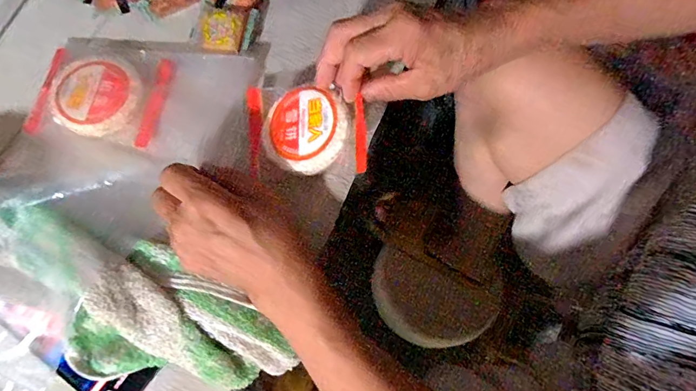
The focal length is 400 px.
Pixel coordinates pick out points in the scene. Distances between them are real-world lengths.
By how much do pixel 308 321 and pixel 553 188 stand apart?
0.28m

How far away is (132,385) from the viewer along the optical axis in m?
0.31

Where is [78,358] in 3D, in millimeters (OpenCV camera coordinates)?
(-207, 126, 305)

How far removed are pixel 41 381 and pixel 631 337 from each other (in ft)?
1.43

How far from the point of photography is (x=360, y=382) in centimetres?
27.5

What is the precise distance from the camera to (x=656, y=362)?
0.26 meters

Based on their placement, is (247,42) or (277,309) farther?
(247,42)

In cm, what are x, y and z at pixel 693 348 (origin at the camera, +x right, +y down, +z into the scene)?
(20.9, 9.3, 24.1)

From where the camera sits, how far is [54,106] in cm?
35.1

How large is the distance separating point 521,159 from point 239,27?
31.0 centimetres

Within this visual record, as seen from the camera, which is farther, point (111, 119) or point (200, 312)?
point (111, 119)

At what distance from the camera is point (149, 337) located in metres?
0.29

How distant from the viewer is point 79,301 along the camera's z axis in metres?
0.29

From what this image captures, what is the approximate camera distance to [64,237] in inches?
12.24

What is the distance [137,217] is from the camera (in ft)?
1.07

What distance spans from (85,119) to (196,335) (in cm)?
21.5

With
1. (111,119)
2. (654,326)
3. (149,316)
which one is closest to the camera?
(654,326)

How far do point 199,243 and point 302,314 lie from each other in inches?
3.42

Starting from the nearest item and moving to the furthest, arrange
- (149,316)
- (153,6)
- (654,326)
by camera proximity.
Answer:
(654,326)
(149,316)
(153,6)

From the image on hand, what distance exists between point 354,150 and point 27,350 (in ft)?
0.98

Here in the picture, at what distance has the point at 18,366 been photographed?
305 millimetres

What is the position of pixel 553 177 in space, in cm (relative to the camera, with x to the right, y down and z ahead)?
(20.7, -1.8, 40.0)

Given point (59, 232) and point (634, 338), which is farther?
point (59, 232)
